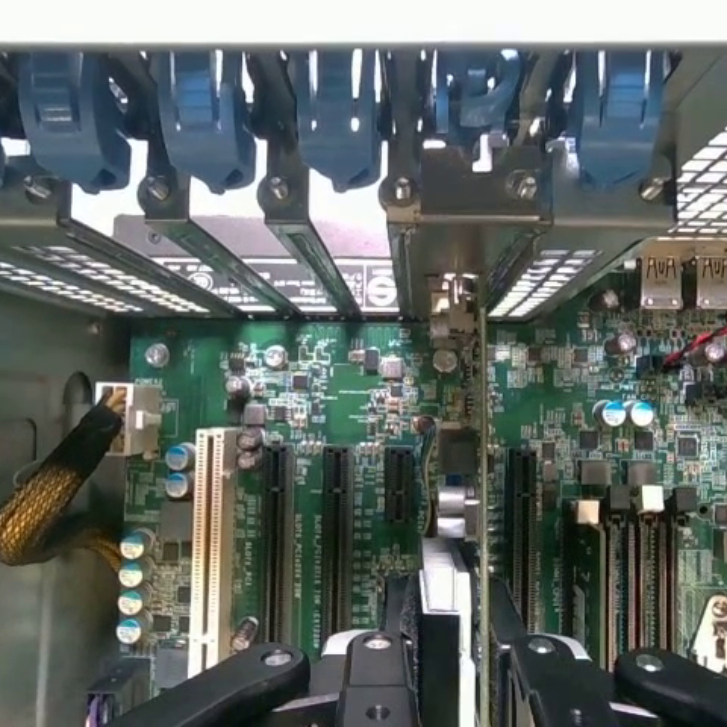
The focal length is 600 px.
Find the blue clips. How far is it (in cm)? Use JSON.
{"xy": [340, 105], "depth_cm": 8.5}
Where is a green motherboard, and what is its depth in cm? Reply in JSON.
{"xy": [355, 379], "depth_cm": 20.8}
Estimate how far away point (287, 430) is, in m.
0.21
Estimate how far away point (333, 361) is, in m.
0.21
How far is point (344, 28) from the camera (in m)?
0.06
